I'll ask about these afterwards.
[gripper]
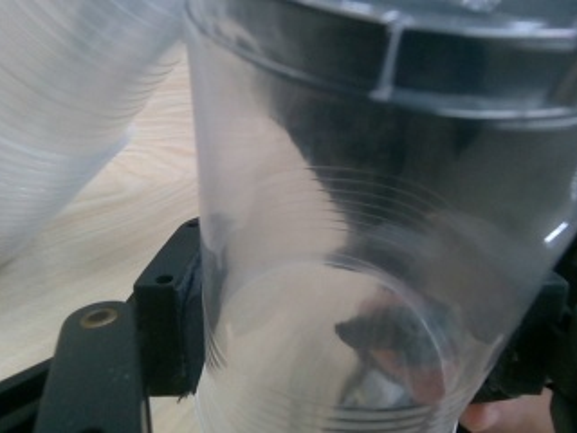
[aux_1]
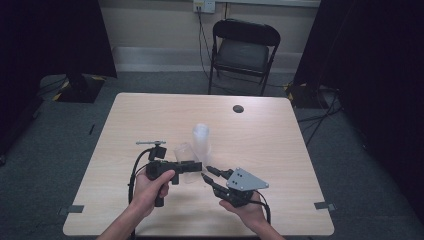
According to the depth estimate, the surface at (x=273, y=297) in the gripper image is 7.0 cm from the camera.
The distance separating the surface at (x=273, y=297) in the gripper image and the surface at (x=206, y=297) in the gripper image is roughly 1.8 cm.
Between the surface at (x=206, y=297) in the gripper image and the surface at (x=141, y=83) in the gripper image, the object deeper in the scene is the surface at (x=141, y=83) in the gripper image.
